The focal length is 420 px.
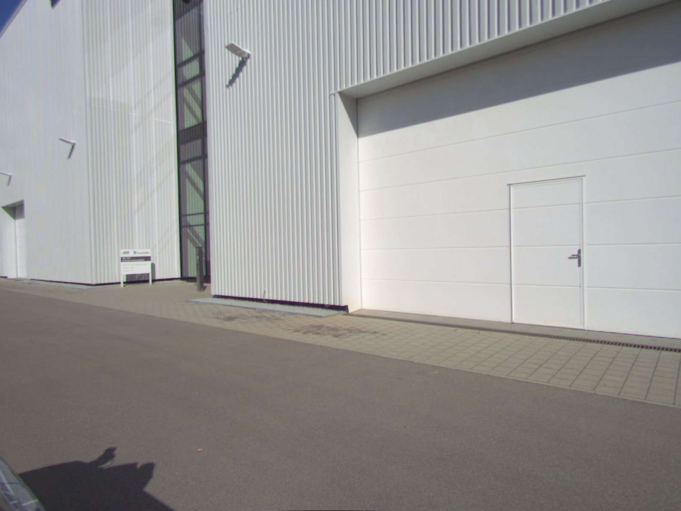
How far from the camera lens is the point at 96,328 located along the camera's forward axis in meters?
8.30

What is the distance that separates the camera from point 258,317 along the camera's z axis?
8.66 m

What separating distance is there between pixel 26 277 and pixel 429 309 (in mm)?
26708

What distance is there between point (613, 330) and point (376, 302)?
4160 millimetres

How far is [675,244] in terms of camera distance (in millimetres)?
5731

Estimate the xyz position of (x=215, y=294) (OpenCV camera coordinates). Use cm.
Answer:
(-416, 124, 1397)

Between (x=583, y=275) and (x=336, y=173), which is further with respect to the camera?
(x=336, y=173)

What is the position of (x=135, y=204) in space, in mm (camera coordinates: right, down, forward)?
(-8957, -2189, 18348)

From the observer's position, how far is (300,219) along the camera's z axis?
9.28 meters

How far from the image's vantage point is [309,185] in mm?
9082

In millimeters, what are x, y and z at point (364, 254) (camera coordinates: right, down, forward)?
(495, -33, 9039)

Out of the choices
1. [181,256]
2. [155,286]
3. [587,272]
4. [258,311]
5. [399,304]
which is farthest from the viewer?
[181,256]

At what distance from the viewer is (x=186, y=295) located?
14011 millimetres

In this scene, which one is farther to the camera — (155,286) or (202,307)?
(155,286)

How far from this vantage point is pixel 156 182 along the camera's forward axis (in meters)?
19.1

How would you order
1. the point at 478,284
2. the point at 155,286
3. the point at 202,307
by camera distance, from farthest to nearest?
the point at 155,286 > the point at 202,307 > the point at 478,284

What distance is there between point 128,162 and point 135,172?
1.59 ft

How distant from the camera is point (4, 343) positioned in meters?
7.18

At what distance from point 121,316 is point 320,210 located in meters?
5.15

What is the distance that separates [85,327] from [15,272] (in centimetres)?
2387

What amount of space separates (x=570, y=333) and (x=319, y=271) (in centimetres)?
470

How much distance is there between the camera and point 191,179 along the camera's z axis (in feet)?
67.0
